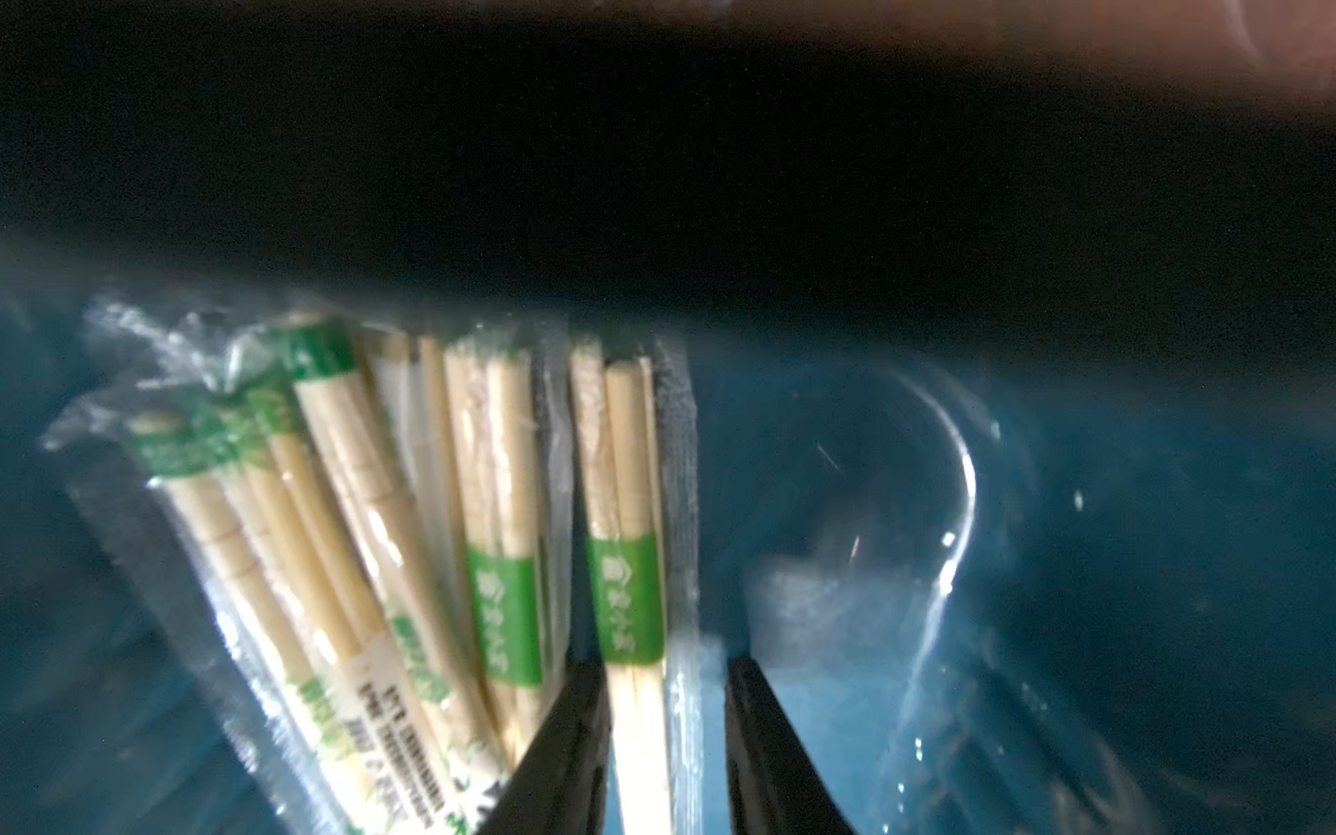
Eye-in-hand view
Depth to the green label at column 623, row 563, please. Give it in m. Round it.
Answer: That's 0.08 m.
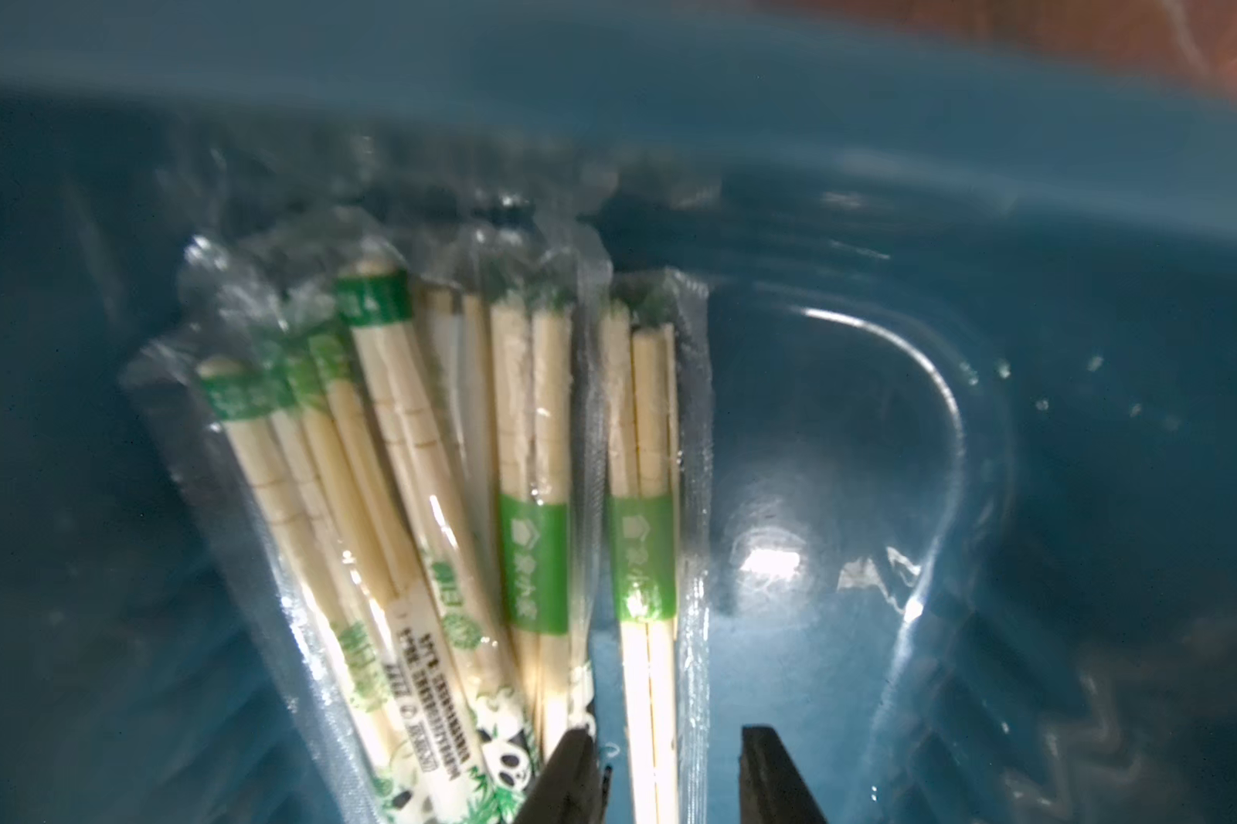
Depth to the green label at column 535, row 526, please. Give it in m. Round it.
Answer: That's 0.09 m.
